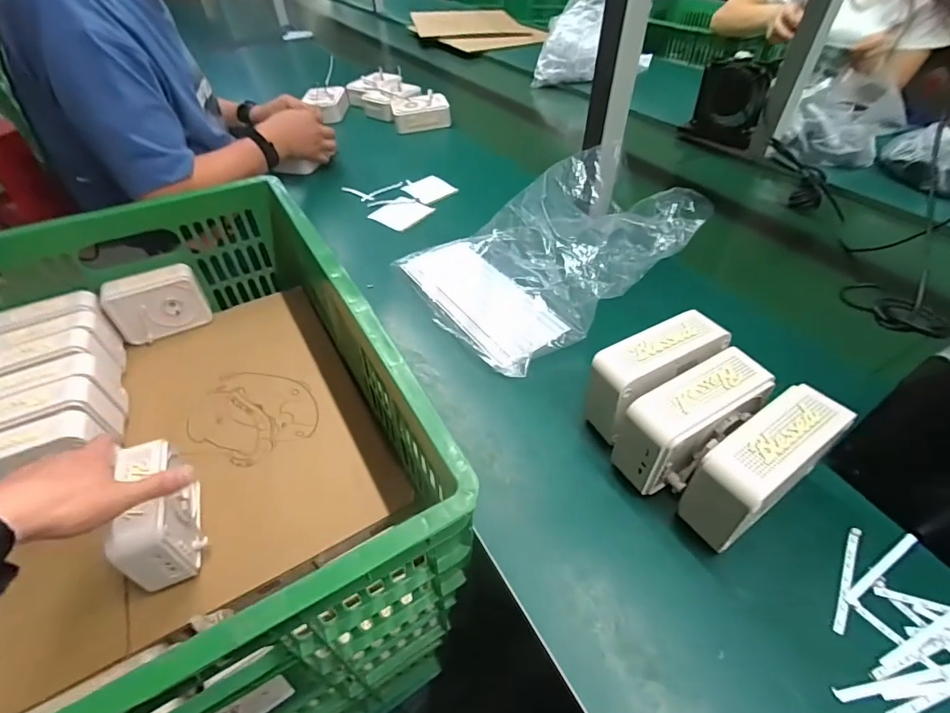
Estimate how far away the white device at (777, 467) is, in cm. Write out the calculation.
Endpoints: (689, 526), (827, 396)
Physical span ≈ 15.2 cm
Apparent span = √((827 − 689)² + (526 − 396)²) = 190 px
Focal length ≈ 450 px
Depth = focal length × physical span ÷ apparent span = 450 × 15.2 ÷ 190 = 36.0 cm
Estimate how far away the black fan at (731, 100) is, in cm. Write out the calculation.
Endpoints: (747, 51), (709, 142)
Physical span ≈ 19.5 cm
Apparent span = √((747 − 709)² + (142 − 51)²) = 99 px
Depth = focal length × physical span ÷ apparent span = 450 × 19.5 ÷ 99 = 88.6 cm
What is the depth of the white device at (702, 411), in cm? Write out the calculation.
Endpoints: (621, 473), (753, 359)
Physical span ≈ 15.0 cm
Apparent span = √((753 − 621)² + (473 − 359)²) = 174 px
Depth = focal length × physical span ÷ apparent span = 450 × 15.0 ÷ 174 = 38.8 cm
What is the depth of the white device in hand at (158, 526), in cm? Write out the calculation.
Endpoints: (154, 440), (154, 592)
Physical span ≈ 15.7 cm
Apparent span = 592 − 440 = 152 px
Depth = focal length × physical span ÷ apparent span = 450 × 15.7 ÷ 152 = 46.5 cm
